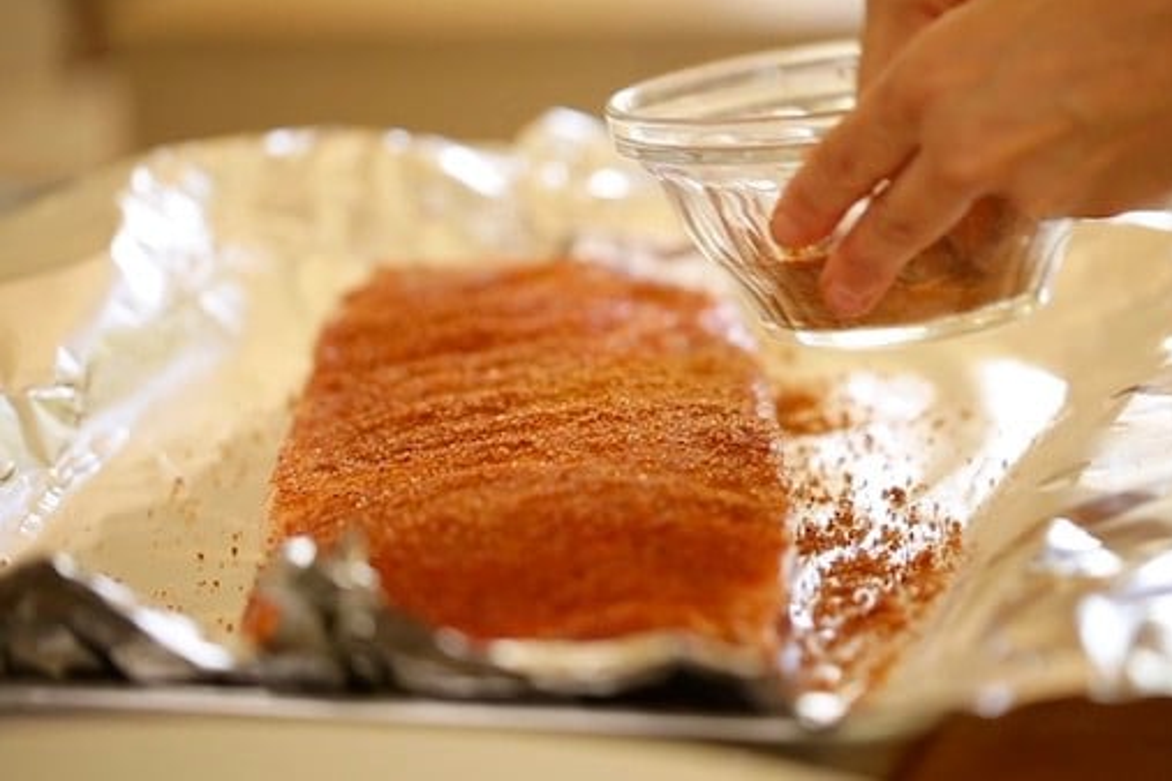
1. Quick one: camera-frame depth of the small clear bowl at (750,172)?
approximately 77.8 cm
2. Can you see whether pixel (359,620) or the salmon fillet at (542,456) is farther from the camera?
the salmon fillet at (542,456)
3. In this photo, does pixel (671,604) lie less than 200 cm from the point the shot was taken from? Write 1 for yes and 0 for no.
1
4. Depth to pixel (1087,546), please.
approximately 66.6 cm
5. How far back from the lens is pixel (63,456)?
approximately 81.1 cm
